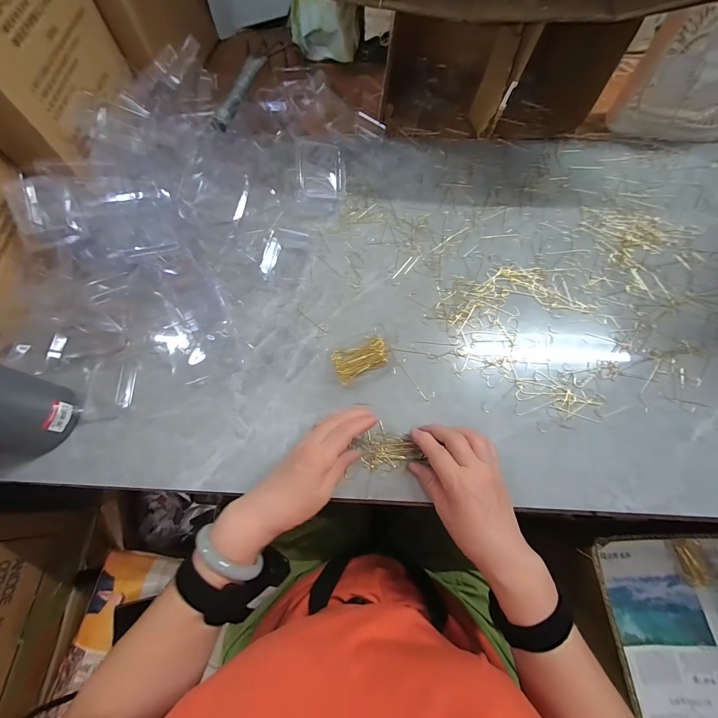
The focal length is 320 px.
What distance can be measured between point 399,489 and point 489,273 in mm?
322

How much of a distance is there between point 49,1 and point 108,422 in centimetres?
55.5

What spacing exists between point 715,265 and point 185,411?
2.524 feet

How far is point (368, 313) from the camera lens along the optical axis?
1.457ft

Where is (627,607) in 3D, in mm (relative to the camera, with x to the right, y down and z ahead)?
(446, 413, 539)

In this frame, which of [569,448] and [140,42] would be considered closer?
[569,448]

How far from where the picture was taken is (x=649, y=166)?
0.561m

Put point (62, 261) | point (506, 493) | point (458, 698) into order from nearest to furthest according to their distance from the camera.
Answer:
point (458, 698) < point (506, 493) < point (62, 261)

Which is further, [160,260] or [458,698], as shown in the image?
[160,260]

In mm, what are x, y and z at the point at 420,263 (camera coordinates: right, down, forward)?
(90, -141, 479)

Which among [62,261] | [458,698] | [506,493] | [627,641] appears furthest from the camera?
[627,641]

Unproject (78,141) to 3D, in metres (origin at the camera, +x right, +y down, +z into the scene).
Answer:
(-0.396, -0.307, 0.458)

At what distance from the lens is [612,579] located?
21.79 inches

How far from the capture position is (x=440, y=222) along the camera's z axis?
1.669 ft

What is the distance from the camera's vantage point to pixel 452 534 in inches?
12.47

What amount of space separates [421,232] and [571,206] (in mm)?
254

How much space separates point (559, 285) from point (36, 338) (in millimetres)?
709

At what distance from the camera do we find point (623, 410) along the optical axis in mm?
392

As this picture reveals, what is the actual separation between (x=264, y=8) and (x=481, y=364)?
0.943m

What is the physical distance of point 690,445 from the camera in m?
0.378

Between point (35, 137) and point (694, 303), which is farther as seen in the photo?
point (694, 303)

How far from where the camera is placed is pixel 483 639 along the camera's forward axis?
39.1 cm

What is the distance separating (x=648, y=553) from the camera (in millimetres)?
573
